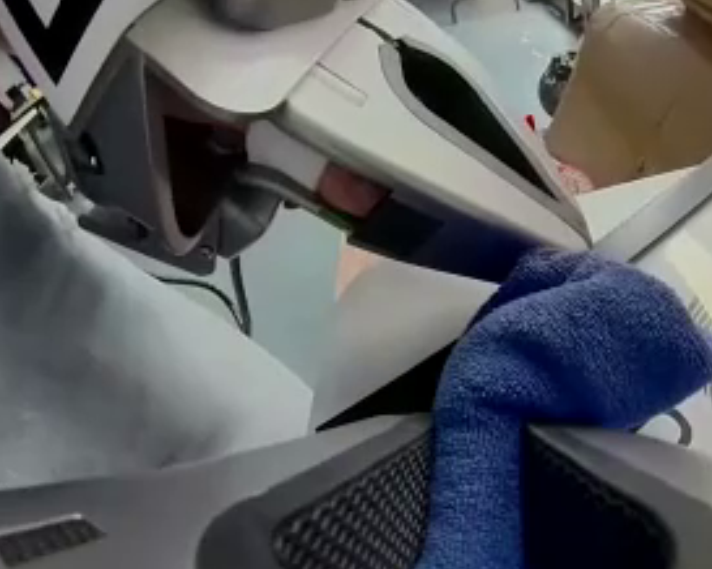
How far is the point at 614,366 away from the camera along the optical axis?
86 mm

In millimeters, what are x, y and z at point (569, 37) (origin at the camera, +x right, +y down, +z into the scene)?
(1094, -1335, 1642)

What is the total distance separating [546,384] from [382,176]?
0.068 metres

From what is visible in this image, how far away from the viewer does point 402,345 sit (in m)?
0.149

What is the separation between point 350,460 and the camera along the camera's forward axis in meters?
0.085

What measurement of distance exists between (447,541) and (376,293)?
101 mm

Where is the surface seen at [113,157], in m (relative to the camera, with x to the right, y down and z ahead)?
(-0.052, -0.024, 0.080)

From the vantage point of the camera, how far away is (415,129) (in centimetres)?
8.8

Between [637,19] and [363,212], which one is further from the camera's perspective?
[637,19]

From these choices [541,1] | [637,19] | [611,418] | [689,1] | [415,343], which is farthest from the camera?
[541,1]

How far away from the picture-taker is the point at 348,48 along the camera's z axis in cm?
8.8

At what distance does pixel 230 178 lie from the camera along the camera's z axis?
0.367 ft

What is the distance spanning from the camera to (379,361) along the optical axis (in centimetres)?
15.0

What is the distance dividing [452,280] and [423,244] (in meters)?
0.060

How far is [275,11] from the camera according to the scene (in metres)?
0.068

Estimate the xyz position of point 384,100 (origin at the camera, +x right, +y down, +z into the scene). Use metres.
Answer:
(0.005, -0.043, 0.087)

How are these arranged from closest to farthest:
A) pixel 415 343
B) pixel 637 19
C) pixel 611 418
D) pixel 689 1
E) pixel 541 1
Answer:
pixel 611 418, pixel 415 343, pixel 689 1, pixel 637 19, pixel 541 1

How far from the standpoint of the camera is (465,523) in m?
0.094

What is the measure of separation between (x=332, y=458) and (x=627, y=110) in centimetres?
47.2

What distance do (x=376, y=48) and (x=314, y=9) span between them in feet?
0.075

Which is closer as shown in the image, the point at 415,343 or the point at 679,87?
the point at 415,343

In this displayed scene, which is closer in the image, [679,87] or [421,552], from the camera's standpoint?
[421,552]

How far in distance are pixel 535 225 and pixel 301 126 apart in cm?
6.7
